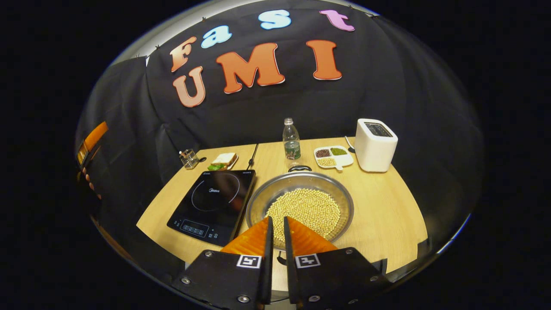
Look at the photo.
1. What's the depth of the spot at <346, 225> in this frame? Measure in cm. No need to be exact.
25 cm or so.
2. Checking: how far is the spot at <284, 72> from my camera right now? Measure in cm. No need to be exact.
Roughly 53 cm from the viewpoint.
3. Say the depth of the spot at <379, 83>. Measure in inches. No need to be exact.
About 18 in from the camera.
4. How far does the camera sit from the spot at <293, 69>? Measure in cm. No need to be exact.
The camera is 51 cm from the spot at <293, 69>.
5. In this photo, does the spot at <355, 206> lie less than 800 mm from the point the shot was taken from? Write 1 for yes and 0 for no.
1
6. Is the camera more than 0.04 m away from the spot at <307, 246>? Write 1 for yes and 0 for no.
1
